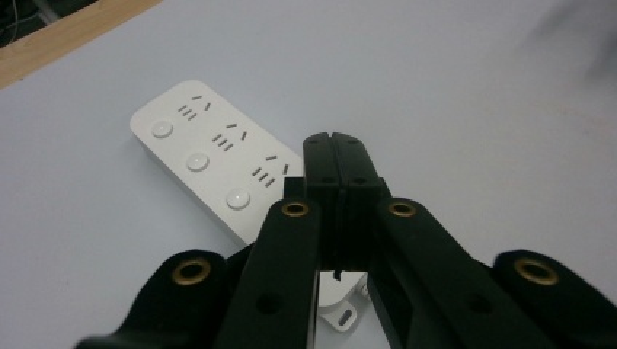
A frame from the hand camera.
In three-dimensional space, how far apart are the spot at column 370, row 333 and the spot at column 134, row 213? approx. 0.184 meters
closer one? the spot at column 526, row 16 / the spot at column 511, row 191 the spot at column 511, row 191
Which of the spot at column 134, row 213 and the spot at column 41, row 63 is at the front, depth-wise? the spot at column 134, row 213
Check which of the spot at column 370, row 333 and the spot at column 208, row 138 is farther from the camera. the spot at column 208, row 138
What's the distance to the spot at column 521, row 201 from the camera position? approx. 0.233 meters
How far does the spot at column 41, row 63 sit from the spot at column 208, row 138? approx. 0.258 meters
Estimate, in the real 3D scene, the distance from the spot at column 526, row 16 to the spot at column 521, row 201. approx. 0.247 meters
